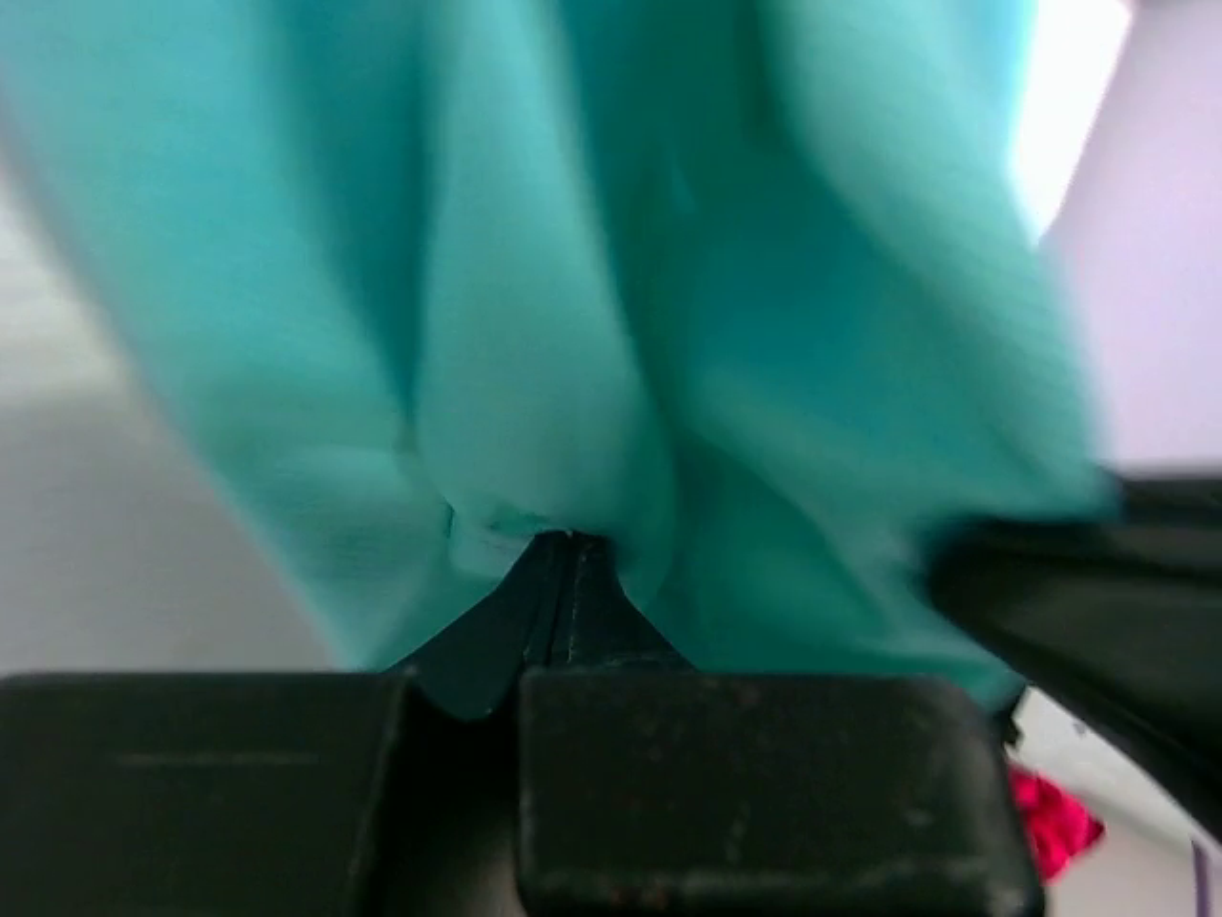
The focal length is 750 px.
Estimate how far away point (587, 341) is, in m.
0.11
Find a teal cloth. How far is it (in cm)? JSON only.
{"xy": [774, 415], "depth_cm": 10.5}
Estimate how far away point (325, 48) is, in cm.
9.3
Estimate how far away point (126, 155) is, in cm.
8.3
